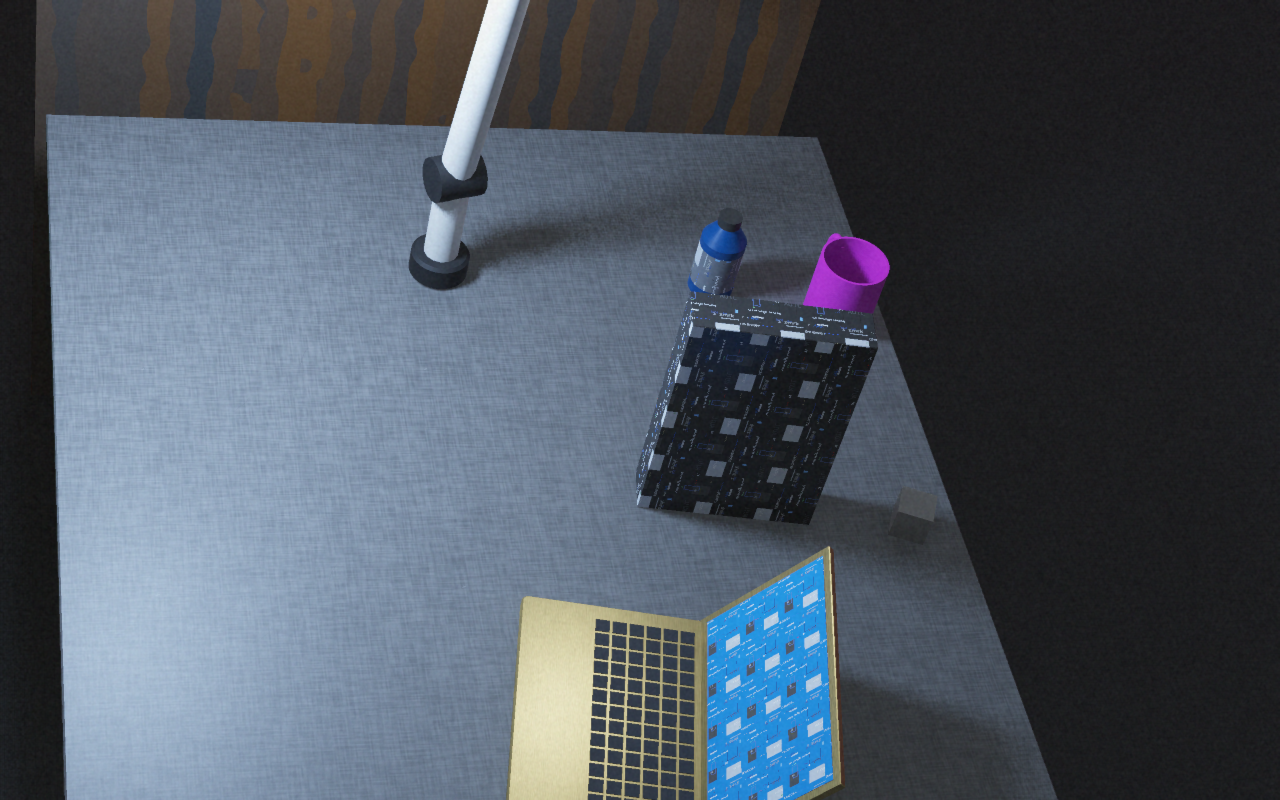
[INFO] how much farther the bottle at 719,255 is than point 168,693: 1.7 ft
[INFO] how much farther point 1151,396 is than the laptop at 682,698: 5.1 ft
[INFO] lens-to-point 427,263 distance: 9.2 ft
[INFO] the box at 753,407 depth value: 8.3 ft
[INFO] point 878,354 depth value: 9.5 ft
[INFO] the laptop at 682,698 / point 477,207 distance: 2.6 ft
